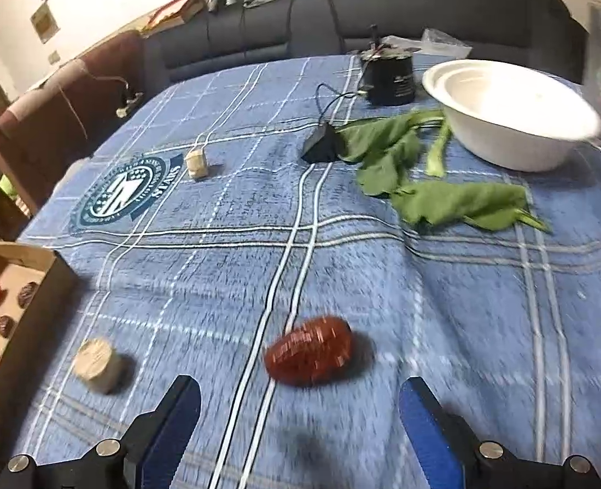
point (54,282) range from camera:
8.6in
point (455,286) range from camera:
6.5in
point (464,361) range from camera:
5.2in
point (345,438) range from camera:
5.0in
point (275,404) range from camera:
5.7in
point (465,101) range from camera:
9.8in
